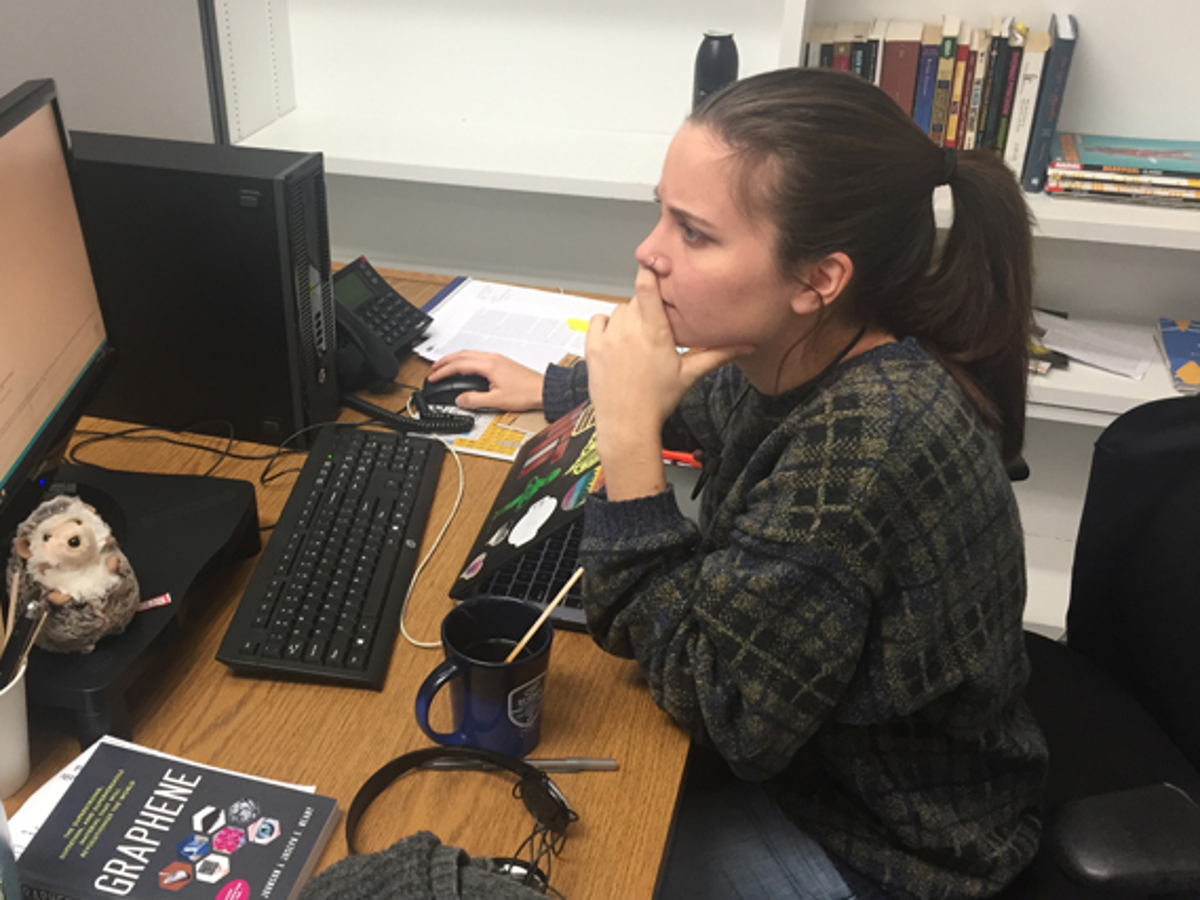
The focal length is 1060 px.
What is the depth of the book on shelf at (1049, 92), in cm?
175.1
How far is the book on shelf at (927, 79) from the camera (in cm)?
178.2
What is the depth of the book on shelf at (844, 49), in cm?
179.5
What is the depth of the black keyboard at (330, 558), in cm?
107.7
